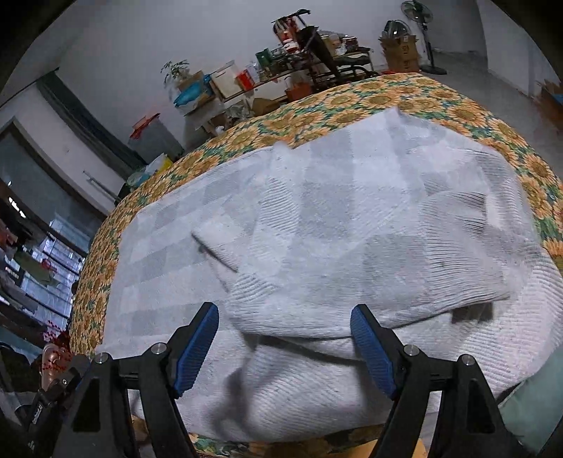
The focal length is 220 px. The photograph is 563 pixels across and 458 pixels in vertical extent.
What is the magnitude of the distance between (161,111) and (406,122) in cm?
284.6

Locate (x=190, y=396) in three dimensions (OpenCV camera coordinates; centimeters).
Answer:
(-8.9, 15.9, 15.0)

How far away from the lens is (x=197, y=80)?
71.33 inches

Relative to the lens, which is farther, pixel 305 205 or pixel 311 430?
pixel 305 205

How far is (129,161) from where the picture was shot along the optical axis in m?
2.36

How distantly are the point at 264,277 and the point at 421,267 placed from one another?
12.0cm

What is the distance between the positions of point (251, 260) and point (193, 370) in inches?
4.67

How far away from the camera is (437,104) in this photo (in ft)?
0.89

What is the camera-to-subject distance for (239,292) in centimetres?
16.8

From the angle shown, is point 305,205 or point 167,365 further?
point 305,205

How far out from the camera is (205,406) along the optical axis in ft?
0.46

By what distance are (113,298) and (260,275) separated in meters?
0.34

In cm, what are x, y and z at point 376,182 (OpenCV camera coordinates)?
(9.1, -4.6, 19.3)

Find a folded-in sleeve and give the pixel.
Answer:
(352, 247)

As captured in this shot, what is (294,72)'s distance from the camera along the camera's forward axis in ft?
5.62

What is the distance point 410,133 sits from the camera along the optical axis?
23.0cm

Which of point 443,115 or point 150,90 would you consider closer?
point 443,115

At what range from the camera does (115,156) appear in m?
2.19
